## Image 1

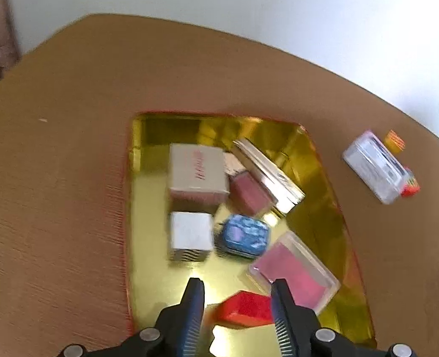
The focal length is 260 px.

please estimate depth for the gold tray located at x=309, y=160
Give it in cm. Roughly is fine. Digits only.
27
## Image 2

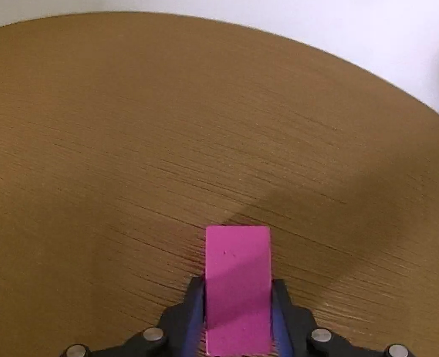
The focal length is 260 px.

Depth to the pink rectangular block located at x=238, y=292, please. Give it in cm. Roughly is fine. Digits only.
10
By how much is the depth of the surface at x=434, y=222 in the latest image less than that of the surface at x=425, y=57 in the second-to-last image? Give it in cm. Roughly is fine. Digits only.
24
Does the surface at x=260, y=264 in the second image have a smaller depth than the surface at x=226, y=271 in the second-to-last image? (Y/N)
Y
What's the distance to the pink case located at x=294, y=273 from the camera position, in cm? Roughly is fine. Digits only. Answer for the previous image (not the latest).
21
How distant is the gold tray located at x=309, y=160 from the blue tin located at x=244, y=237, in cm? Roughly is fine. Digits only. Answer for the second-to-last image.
12
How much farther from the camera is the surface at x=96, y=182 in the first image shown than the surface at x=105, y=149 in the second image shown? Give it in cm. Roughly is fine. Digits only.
11
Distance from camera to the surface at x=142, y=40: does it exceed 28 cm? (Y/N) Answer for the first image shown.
Y
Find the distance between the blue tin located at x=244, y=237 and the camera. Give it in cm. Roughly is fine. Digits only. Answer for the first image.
22
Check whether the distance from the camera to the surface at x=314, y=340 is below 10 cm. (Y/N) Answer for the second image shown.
Y
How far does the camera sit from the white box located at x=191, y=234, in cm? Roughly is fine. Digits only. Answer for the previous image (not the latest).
20
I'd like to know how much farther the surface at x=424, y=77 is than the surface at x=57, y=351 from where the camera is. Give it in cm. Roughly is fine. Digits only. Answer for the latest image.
6
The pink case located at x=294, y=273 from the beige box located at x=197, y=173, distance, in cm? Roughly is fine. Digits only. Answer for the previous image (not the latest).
12
